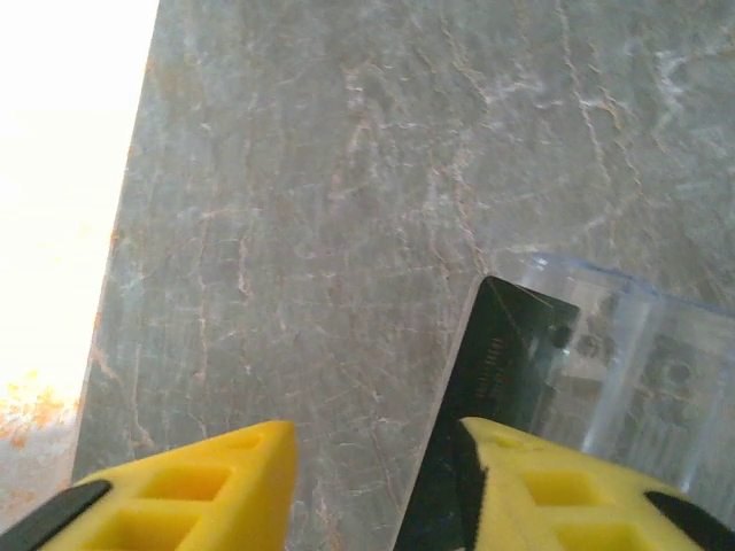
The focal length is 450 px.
From the look of it, the spot at pixel (302,40) is 28.8 centimetres from the camera.
From the look of it, the black card seen at (505,356) is 11.0 centimetres from the camera.
From the look of it, the spot at pixel (497,388) is 11.1 centimetres from the camera.
From the look of it, the spot at pixel (733,392) is 16.3 centimetres from the camera.
From the look of it, the spot at pixel (335,152) is 26.5 centimetres from the camera.
